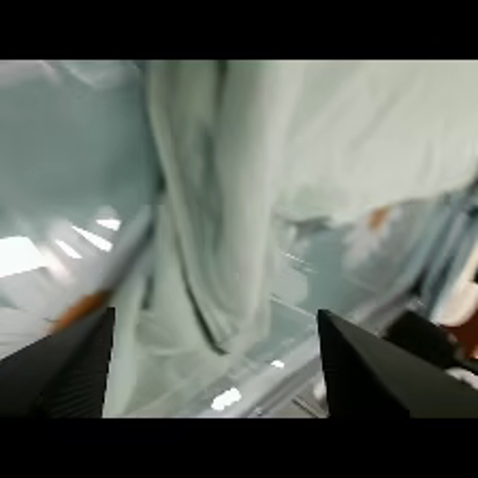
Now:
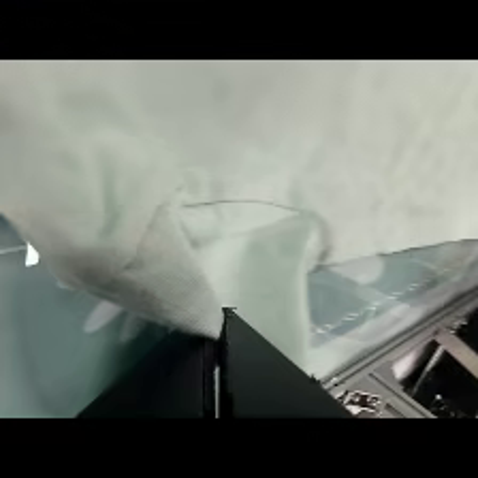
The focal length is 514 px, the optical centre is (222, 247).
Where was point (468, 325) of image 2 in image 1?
[391, 336]
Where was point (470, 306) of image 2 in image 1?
[391, 318]
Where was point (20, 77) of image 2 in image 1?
out of view
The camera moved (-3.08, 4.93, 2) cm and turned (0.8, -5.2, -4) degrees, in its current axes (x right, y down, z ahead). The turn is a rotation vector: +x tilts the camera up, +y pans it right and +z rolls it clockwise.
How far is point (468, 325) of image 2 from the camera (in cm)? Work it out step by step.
Same point in image 1: (391, 336)
Lens distortion: small
With the camera's turn undone = (391, 336) rotated by (-0.8, 5.2, 4) degrees = (438, 360)
Disparity in y = 360 - 325 = 35 px
Pixels from centre = 360 - 247 = 113 px
Depth = (focal length · move down - pixels from centre · move ahead) / disparity = (514 · 4.93 - 113 · 2) / 35 = (2534.02 - 226) / 35 = 2308.02 / 35 = 65.9 cm
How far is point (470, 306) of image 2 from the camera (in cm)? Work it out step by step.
Same point in image 1: (391, 318)
Lens distortion: small
With the camera's turn undone = (391, 318) rotated by (-0.8, 5.2, 4) degrees = (439, 342)
Disparity in y = 342 - 306 = 36 px
Pixels from centre = 342 - 247 = 95 px
Depth = (focal length · move down - pixels from centre · move ahead) / disparity = (514 · 4.93 - 95 · 2) / 36 = (2534.02 - 190) / 36 = 2344.02 / 36 = 65.1 cm
